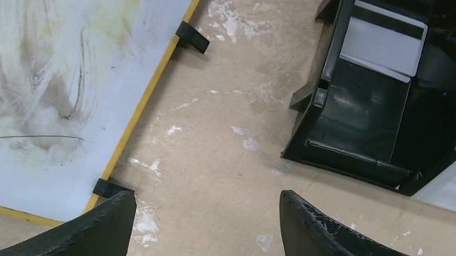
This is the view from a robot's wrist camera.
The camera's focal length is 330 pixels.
- How far do the arm's fingertips sit from the whiteboard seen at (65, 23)?
[A] 3.6 in [B] 13.2 in [C] 25.3 in [D] 6.9 in
- D
